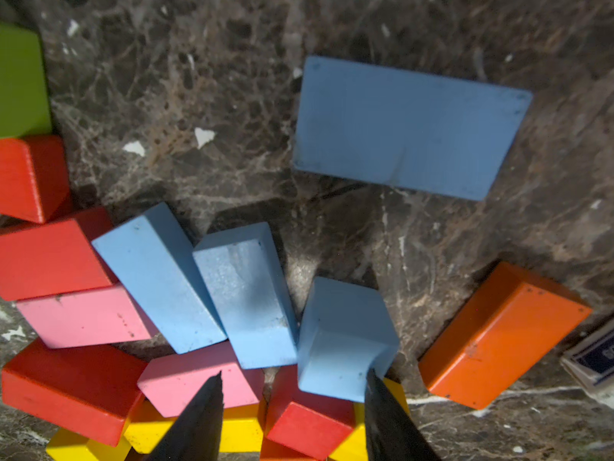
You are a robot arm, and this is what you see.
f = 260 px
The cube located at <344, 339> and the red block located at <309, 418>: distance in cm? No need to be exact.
About 5 centimeters

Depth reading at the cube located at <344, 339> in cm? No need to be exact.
About 9 centimeters

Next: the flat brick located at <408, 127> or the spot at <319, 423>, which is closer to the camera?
The flat brick located at <408, 127>

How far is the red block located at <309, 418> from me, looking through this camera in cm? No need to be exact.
About 11 centimeters

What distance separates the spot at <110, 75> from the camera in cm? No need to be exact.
About 9 centimeters

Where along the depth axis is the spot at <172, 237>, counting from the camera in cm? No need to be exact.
About 10 centimeters

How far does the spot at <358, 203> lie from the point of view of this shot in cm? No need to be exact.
About 10 centimeters

